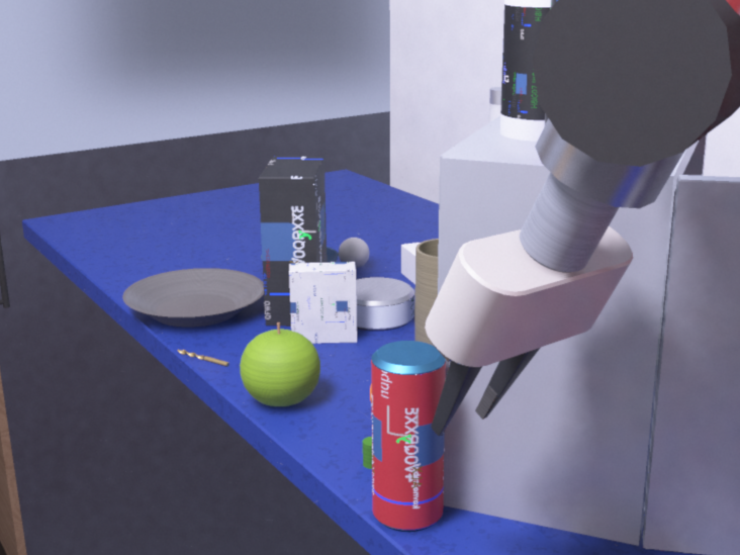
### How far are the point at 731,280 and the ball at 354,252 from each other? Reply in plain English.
I get 689 mm.

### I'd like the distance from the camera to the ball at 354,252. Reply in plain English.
It's 1292 mm away.

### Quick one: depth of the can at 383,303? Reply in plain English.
The can at 383,303 sits about 1104 mm away.

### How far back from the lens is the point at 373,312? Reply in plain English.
It's 1105 mm away.

